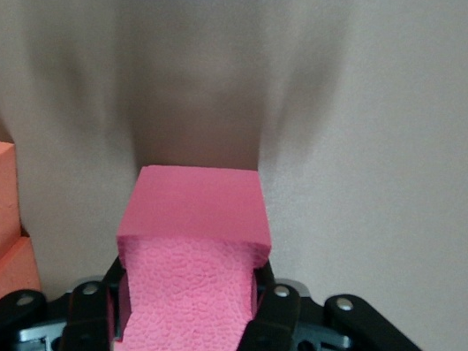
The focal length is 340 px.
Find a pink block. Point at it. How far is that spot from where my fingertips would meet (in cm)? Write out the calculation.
Where the fingertips would meet: pixel (195, 272), depth ≈ 16.4 cm
Pink block: pixel (194, 238), depth ≈ 12.3 cm
Ahead = object depth - fingertip depth = 12.3 - 16.4 = -4.1 cm
Right of the fingertips ≈ 0.3 cm
Down from the fingertips ≈ -2.8 cm
Total distance = √(ahead² + right² + down²) = √((-4.1)² + 0.3² + (-2.8)²) = 5.0 cm
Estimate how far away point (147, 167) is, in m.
0.172
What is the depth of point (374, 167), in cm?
17.1
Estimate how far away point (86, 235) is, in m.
0.200
